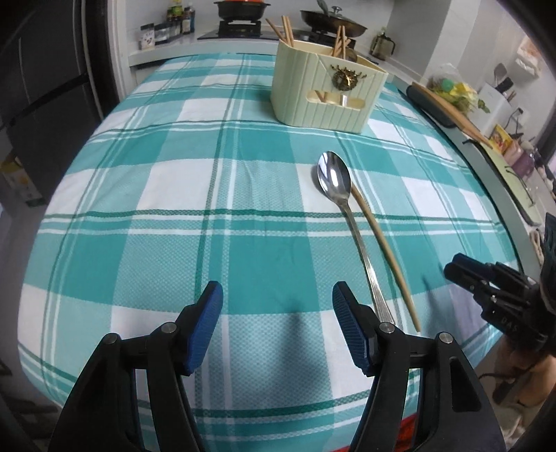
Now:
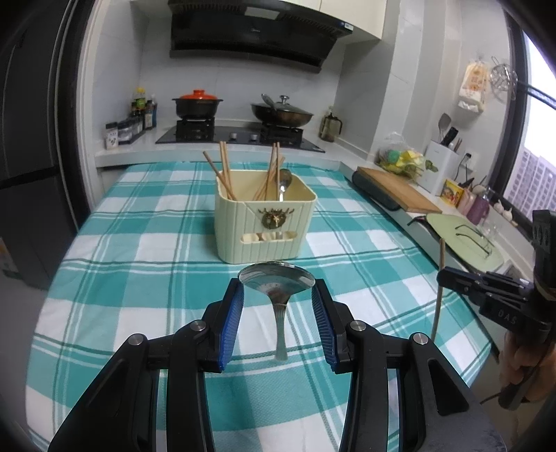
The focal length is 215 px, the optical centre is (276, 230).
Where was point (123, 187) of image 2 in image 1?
[162, 74]
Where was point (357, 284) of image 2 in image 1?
[420, 175]
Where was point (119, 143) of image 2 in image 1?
[155, 43]
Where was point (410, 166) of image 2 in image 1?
[463, 99]
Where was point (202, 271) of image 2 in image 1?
[257, 128]
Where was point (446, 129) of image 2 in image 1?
[501, 78]
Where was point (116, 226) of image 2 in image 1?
[156, 99]
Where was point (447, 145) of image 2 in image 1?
[501, 92]
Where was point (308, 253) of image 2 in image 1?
[371, 134]
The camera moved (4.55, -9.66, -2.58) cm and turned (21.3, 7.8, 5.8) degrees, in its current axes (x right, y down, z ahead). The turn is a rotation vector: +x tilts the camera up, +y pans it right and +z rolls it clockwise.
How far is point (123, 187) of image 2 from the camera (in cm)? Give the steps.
Match in image 1: (162, 74)
Lens distortion: too large to triangulate
Depth ≈ 51.1 cm
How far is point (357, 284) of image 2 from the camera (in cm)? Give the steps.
Match in image 1: (420, 175)
Lens distortion: too large to triangulate
Depth ≈ 37.0 cm
